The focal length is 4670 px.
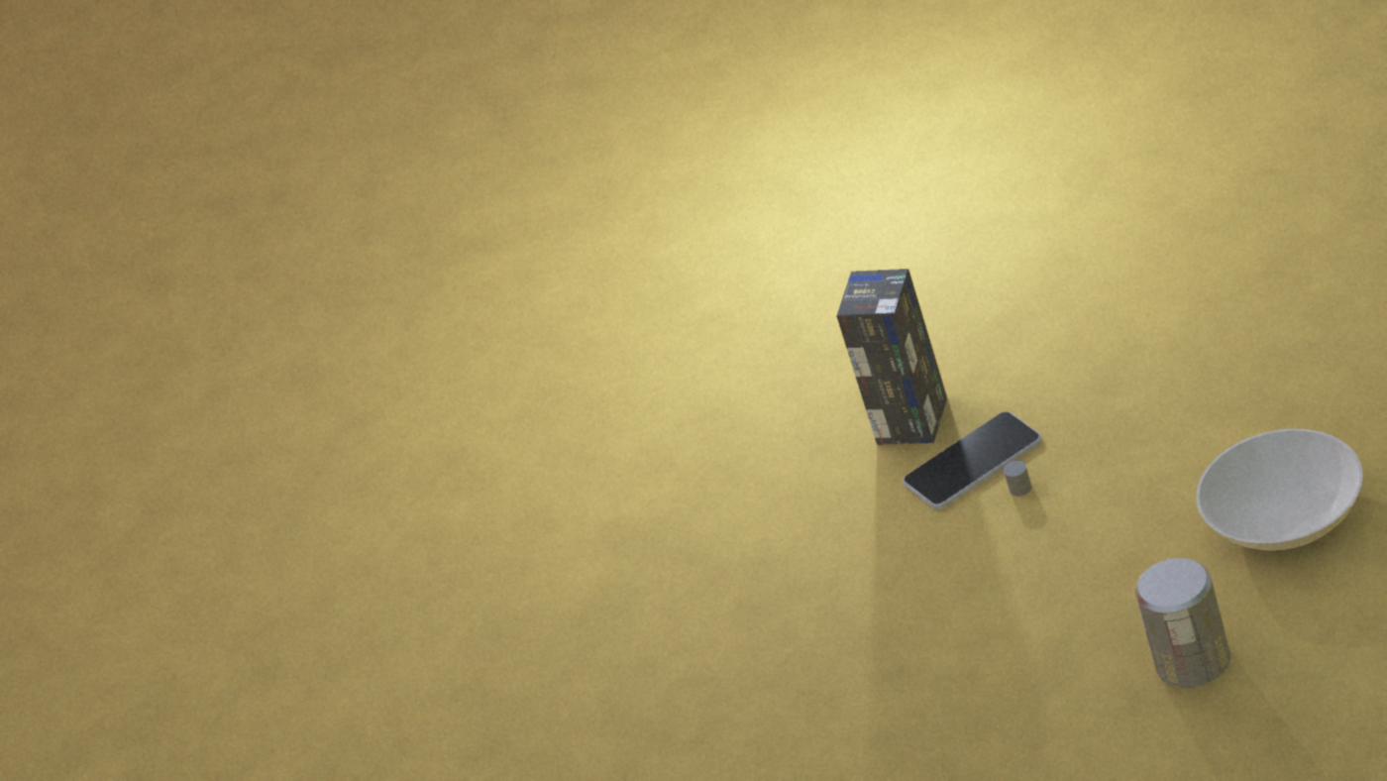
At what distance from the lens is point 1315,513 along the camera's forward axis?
4.637 meters

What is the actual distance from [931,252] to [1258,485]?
0.588 m

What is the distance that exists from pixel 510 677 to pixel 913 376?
51.8 centimetres

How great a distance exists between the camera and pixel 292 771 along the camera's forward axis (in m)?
4.749

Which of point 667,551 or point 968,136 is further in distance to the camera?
point 968,136

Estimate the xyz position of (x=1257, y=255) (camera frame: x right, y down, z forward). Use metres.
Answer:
(0.600, -0.144, 4.971)

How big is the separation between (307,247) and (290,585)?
592 mm

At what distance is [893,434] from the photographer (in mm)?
4881

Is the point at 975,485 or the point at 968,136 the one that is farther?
the point at 968,136

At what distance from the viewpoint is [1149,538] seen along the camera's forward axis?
15.349 feet

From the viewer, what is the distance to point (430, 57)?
5.665 m

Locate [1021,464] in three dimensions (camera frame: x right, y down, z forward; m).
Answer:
(0.335, 0.075, 4.771)

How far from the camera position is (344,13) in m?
5.789

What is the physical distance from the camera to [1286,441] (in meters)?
4.684

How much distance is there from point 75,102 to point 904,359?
4.698 ft

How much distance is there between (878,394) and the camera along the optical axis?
4847 mm

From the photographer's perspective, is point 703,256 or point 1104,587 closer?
point 1104,587
